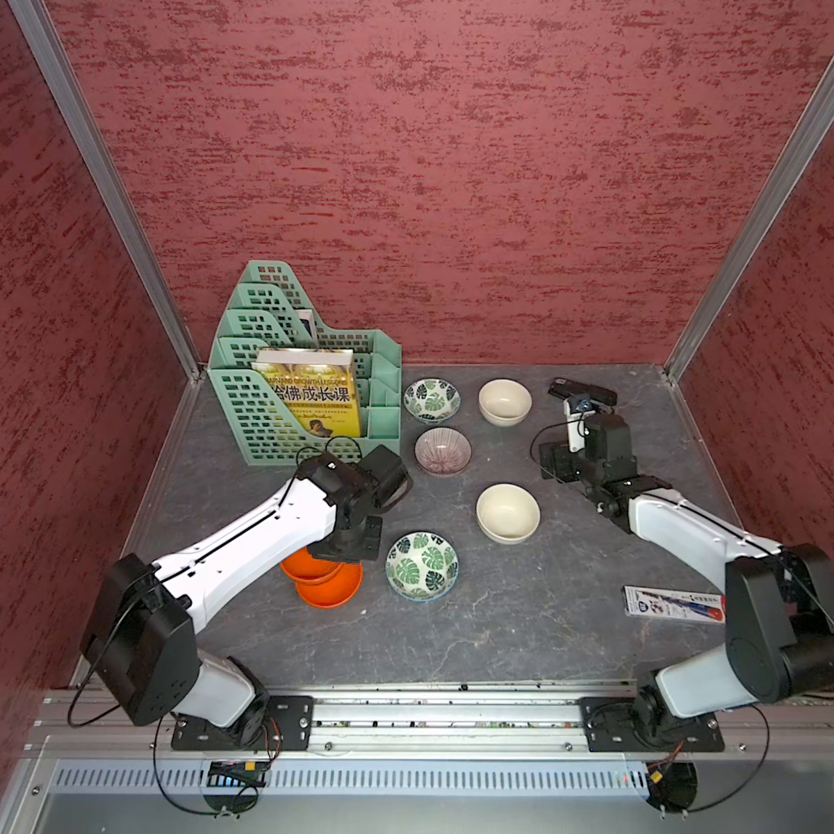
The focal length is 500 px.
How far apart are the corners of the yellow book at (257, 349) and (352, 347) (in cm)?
16.7
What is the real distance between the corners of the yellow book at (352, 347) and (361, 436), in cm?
20.1
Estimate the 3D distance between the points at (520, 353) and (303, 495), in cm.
83.0
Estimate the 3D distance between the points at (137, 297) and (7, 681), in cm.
69.2
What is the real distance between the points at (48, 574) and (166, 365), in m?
0.515
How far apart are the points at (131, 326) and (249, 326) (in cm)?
24.6
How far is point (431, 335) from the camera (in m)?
1.199
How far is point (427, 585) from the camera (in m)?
0.881
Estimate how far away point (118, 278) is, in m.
0.964
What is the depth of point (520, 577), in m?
0.905
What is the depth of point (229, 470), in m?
1.044
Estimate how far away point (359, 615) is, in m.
0.859
